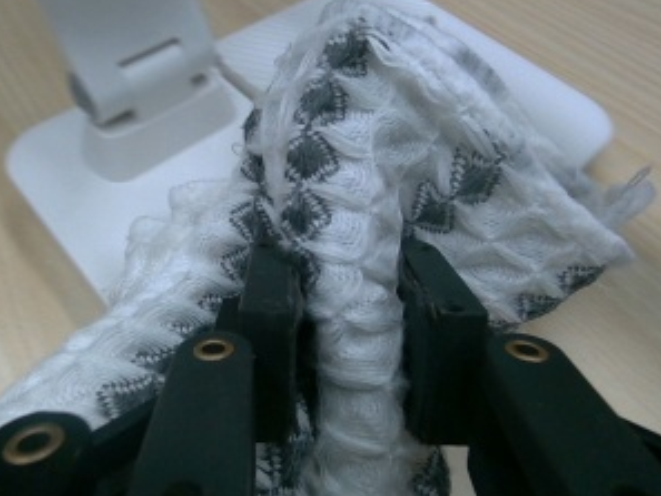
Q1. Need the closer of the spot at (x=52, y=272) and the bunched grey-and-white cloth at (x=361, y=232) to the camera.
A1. The bunched grey-and-white cloth at (x=361, y=232)

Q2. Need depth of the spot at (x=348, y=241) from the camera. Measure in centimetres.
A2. 8.2 centimetres

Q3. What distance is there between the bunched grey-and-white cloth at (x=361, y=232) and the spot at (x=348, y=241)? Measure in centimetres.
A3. 0.3 centimetres

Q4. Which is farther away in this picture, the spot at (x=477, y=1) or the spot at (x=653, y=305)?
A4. The spot at (x=477, y=1)

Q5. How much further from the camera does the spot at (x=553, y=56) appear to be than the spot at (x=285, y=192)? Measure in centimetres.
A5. 13.2 centimetres

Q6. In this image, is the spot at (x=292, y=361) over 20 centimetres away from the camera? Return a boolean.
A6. False

